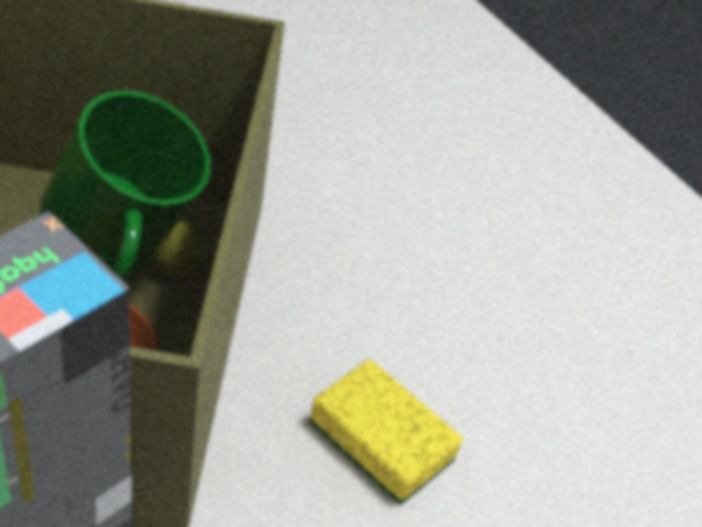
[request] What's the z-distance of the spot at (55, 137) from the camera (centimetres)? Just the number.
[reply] 80.9
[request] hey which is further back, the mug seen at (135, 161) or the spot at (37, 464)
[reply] mug seen at (135, 161)
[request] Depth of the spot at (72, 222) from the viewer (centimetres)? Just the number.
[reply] 68.2
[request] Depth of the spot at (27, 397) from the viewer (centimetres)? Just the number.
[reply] 39.7
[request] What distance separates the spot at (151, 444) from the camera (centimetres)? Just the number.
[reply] 56.8
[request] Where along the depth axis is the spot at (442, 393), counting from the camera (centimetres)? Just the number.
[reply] 74.7
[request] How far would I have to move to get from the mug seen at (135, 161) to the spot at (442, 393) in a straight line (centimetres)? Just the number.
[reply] 26.8
